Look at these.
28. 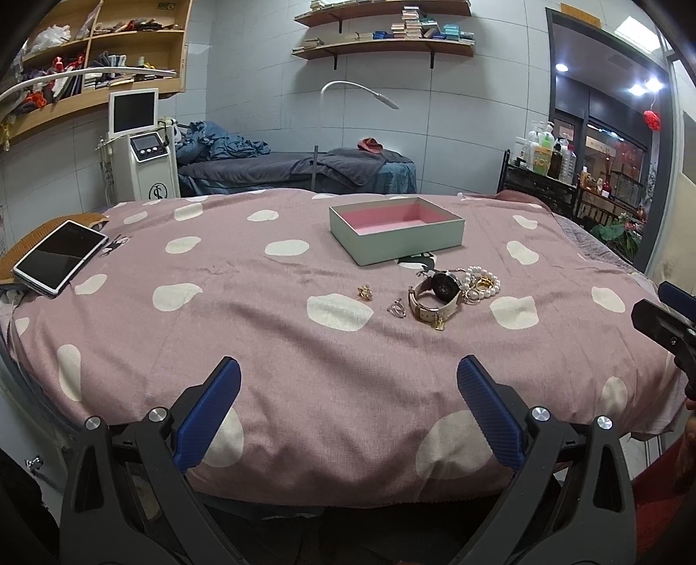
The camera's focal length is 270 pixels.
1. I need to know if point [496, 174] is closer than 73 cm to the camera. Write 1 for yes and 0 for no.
0
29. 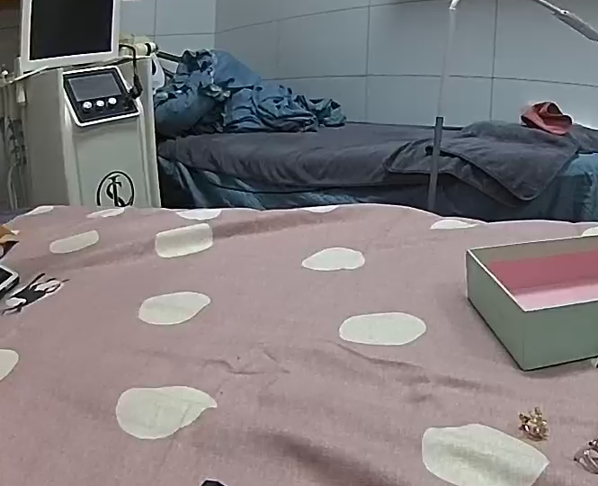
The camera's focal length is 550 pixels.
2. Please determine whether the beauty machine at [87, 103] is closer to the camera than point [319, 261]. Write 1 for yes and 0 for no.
0
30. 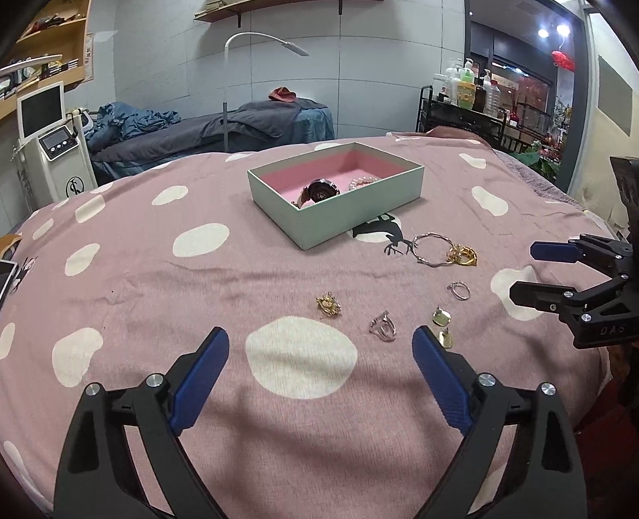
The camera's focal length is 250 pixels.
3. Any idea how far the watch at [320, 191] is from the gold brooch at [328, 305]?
about 16.7 cm
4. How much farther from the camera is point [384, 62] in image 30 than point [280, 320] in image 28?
80.7 cm
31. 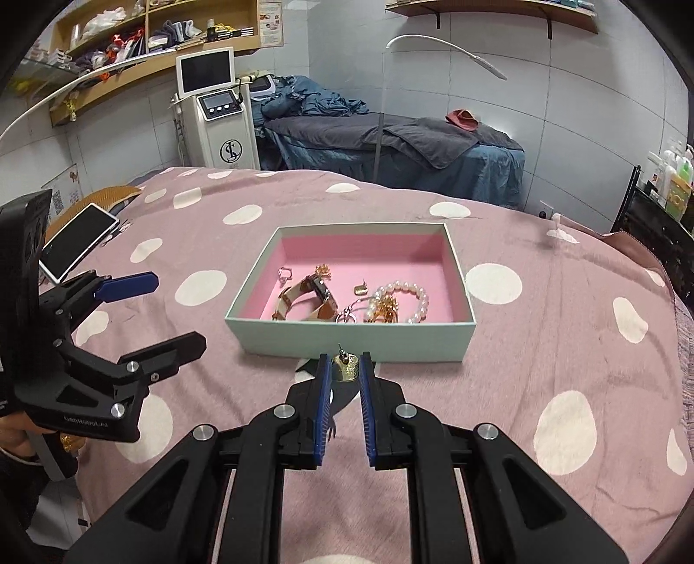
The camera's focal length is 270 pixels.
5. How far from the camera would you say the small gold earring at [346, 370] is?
about 12.5 cm
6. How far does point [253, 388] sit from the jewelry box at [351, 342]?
about 9.1 cm
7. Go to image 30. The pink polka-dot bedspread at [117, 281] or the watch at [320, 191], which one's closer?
the pink polka-dot bedspread
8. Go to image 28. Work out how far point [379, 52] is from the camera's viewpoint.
about 125.8 cm
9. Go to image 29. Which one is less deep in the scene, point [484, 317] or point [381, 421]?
point [381, 421]
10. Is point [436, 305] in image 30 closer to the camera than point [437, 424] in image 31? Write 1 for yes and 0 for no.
0
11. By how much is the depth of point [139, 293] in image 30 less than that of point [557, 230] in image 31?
13.6 cm
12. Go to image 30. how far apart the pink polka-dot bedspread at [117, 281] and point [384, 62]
about 155.1 cm
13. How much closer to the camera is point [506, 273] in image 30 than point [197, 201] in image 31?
29.5 cm
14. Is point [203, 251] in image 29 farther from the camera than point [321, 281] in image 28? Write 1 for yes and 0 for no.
1
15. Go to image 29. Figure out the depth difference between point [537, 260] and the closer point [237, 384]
about 12.7 cm
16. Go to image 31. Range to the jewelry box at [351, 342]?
about 20.1 cm
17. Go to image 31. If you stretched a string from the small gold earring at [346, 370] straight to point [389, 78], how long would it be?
about 200.5 cm
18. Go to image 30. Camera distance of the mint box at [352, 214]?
about 26.9 cm
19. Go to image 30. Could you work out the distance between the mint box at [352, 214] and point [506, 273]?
about 17.7 cm
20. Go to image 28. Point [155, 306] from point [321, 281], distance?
about 21.0 cm
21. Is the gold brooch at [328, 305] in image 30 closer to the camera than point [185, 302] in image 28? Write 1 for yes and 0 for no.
1
